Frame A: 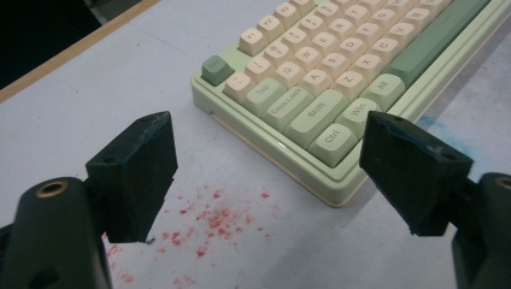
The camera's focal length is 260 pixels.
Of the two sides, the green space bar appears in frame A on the right.
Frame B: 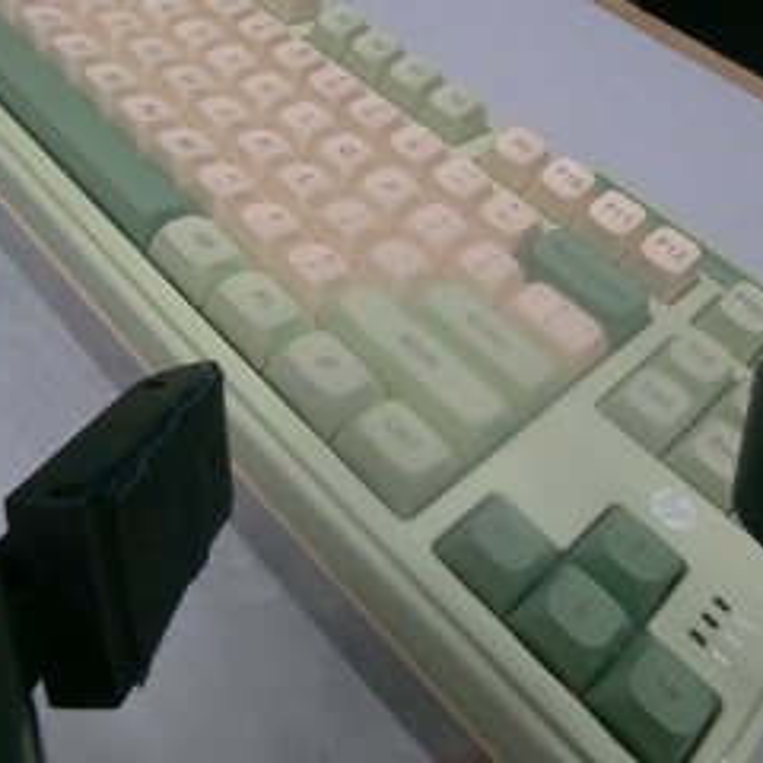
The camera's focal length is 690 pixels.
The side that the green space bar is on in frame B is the left.
